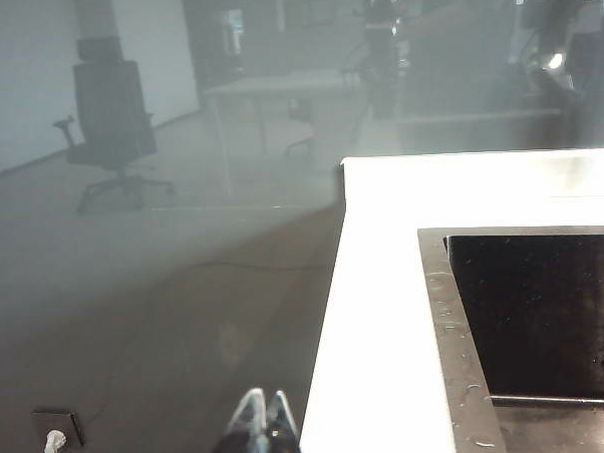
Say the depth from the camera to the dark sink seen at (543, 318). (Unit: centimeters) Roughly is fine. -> roughly 50 centimeters
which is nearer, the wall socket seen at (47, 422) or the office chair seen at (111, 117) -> the office chair
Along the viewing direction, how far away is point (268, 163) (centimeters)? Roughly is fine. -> roughly 65 centimeters
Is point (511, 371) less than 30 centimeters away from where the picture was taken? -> no
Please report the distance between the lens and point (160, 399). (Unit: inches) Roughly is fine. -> roughly 34 inches
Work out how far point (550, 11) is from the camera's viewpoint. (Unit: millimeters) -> roughly 525 millimeters
